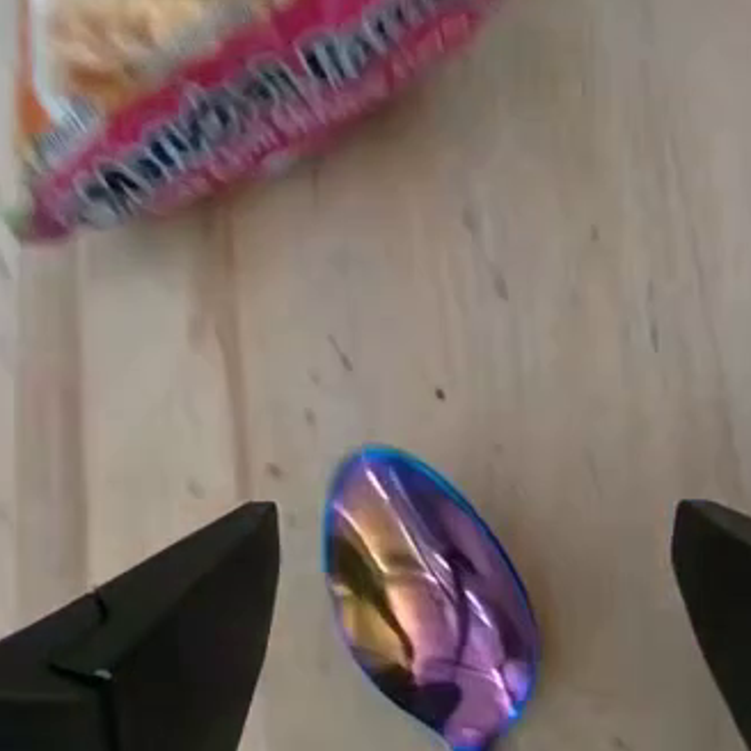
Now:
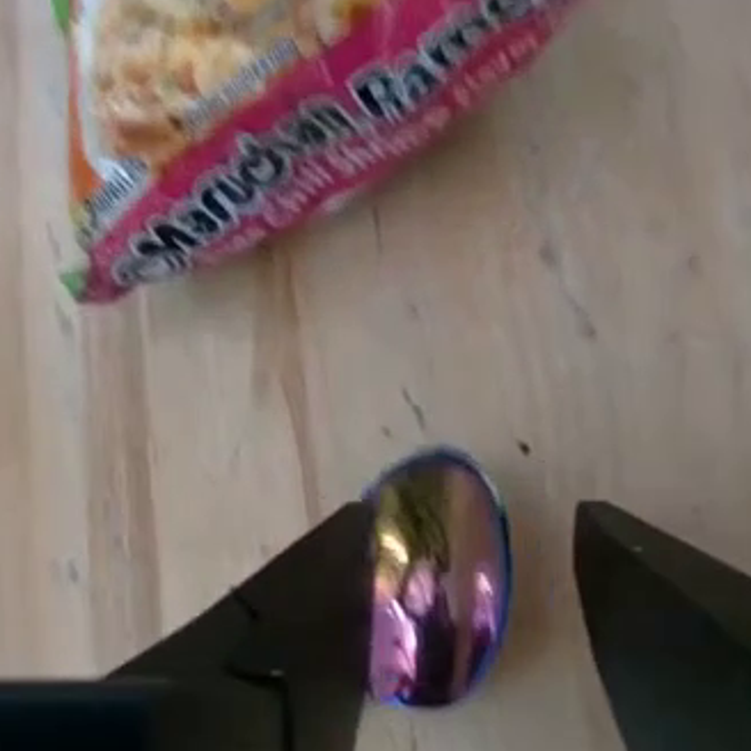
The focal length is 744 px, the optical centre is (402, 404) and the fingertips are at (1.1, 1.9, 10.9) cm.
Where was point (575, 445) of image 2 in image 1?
[486, 392]
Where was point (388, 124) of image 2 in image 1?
[330, 89]
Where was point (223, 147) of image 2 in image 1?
[173, 98]
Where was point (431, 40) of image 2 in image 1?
[373, 12]
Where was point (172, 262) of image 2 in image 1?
[117, 207]
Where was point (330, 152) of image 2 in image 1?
[276, 111]
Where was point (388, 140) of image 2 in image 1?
[329, 105]
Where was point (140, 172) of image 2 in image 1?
[91, 116]
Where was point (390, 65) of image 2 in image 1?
[335, 33]
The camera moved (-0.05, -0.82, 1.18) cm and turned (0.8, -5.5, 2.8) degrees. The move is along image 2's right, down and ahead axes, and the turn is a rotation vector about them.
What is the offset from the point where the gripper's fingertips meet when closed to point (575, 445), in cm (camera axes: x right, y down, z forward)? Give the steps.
In image 1: (486, 392)
Lens distortion: small
With the camera's turn undone = (486, 392) rotated by (-0.8, 5.5, -2.8) degrees = (559, 396)
Disparity in y = 396 - 445 = -49 px
Pixels from centre = 396 - 404 = -8 px
Depth = (focal length * move down - pixels from centre * move ahead) / disparity = (744 * (-0.82) - (-8) * 1.18) / (-49) = (-610.08 - (-9.44)) / (-49) = -600.64 / (-49) = 12.3 cm
Right of the camera = (x - centre x) * depth / focal length = (575 - 402) * 12.3 / 744 = 2.9 cm
Down from the camera = (y - centre y) * depth / focal length = (445 - 404) * 12.3 / 744 = 0.7 cm
Offset = (right, down, depth) - fingertips = (2.9, 0.7, 12.3) - (1.1, 1.9, 10.9) = (1.8, -1.2, 1.4) cm
If I closed now, would that point be between the fingertips? no
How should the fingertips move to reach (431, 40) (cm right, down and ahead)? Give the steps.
In image 1: (373, 12)
Lens distortion: small
With the camera's turn undone = (373, 12) rotated by (-0.8, 5.5, -2.8) degrees = (426, 25)
Disparity in y = 25 - 40 = -15 px
Pixels from centre = 25 - 404 = -379 px
Depth = (focal length * move down - pixels from centre * move ahead) / disparity = (744 * (-0.82) - (-379) * 1.18) / (-15) = (-610.08 - (-447.22)) / (-15) = -162.86 / (-15) = 10.9 cm
Right of the camera = (x - centre x) * depth / focal length = (431 - 402) * 10.9 / 744 = 0.4 cm
Down from the camera = (y - centre y) * depth / focal length = (40 - 404) * 10.9 / 744 = -5.3 cm
Offset = (right, down, depth) - fingertips = (0.4, -5.3, 10.9) - (1.1, 1.9, 10.9) = (-0.7, -7.2, 0.0) cm
If I closed now, would that point be between the fingertips? no
